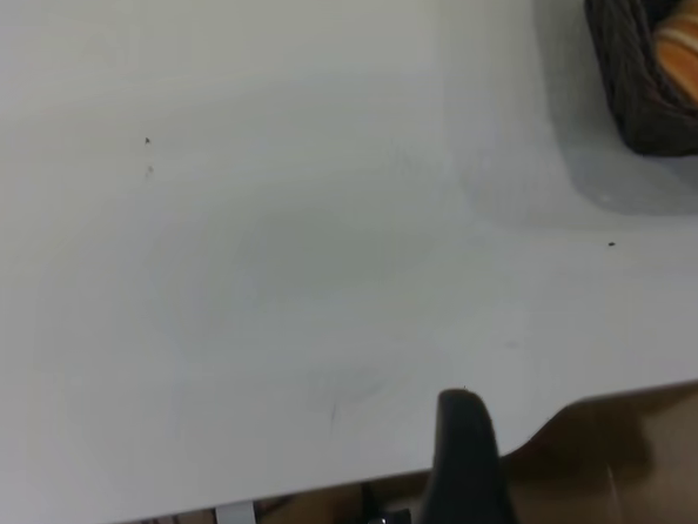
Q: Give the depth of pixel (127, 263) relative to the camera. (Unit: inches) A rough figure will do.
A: Maybe 17 in.
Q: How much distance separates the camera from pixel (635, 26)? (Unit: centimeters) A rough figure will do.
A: Roughly 38 cm.
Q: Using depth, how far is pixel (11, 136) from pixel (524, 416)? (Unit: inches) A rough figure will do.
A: roughly 14 in
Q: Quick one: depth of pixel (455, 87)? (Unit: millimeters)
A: It's roughly 477 mm from the lens.
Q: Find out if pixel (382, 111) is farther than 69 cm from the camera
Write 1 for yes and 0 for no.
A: 0
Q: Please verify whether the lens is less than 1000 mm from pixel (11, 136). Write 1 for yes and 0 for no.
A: 1
